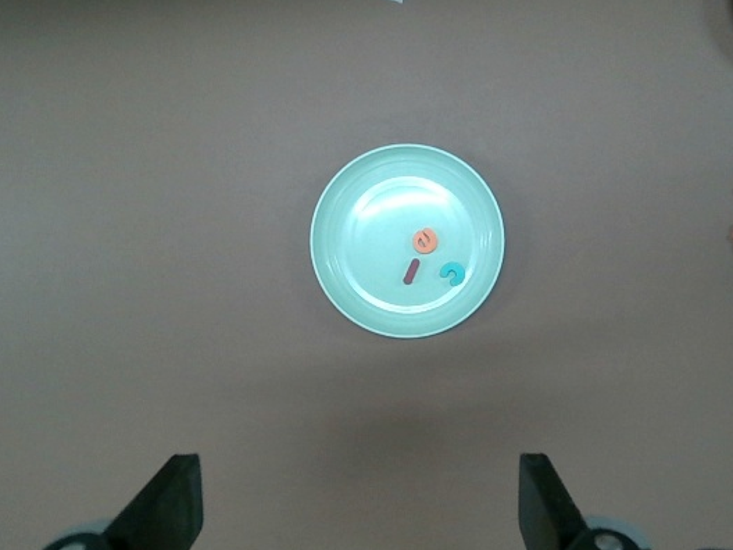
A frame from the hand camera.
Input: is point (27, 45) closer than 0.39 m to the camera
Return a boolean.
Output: False
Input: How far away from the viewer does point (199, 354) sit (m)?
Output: 0.597 m.
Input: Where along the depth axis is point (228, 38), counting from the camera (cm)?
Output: 57.3 cm.
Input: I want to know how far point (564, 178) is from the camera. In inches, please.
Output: 21.7 in.
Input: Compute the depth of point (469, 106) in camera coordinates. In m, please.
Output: 0.555 m.
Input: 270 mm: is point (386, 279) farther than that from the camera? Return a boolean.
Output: True
